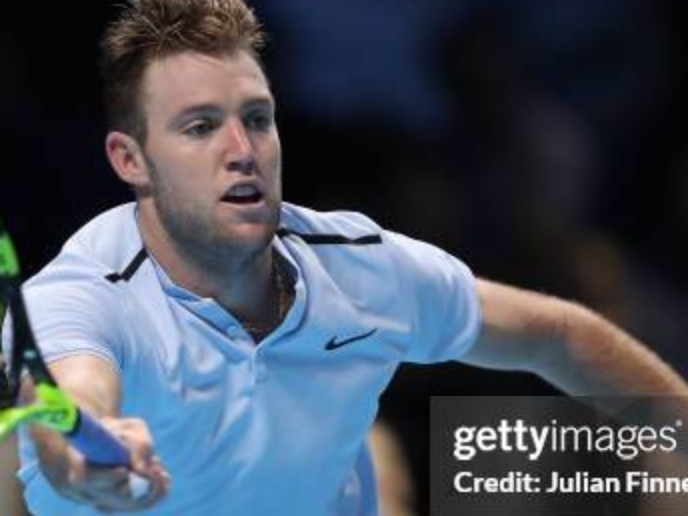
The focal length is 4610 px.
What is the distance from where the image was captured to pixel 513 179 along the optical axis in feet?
56.7

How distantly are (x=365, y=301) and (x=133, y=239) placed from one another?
0.56m

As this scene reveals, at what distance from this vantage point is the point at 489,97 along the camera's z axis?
57.2 ft

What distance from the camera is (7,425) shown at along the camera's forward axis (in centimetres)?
767

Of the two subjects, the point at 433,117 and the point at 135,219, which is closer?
the point at 135,219

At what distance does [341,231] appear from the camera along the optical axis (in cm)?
976

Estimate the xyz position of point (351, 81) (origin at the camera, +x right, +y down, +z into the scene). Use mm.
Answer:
(27, -691, 18027)

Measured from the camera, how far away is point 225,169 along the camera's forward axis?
9.08 meters

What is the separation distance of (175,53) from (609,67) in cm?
933

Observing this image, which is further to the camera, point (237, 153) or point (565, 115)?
point (565, 115)

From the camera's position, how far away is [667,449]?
10.7 meters

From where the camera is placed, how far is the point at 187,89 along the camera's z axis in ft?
30.0

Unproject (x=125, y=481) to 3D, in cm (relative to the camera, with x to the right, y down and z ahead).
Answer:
(-36, 37, 759)

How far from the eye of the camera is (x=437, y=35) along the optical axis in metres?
17.9

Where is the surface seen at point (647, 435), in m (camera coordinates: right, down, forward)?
(0.71, 0.41, 10.76)

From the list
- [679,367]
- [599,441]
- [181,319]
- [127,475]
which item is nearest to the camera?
[127,475]

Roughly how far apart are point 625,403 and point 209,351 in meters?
1.71

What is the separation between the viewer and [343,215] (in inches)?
391

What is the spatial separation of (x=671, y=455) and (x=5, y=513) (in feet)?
15.8

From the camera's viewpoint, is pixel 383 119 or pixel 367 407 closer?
pixel 367 407

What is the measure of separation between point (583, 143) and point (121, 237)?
28.0 feet

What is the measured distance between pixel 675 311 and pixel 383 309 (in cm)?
682

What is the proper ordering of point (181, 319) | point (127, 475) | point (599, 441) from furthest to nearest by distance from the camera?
1. point (599, 441)
2. point (181, 319)
3. point (127, 475)
